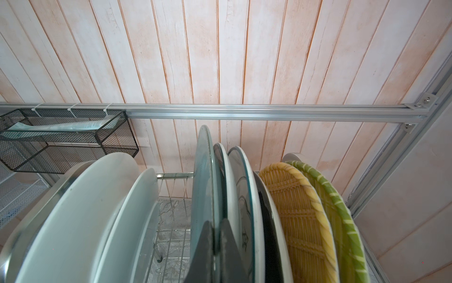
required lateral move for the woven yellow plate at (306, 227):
right
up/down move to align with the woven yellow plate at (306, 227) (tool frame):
down by 40 mm
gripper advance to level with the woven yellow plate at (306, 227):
31 mm
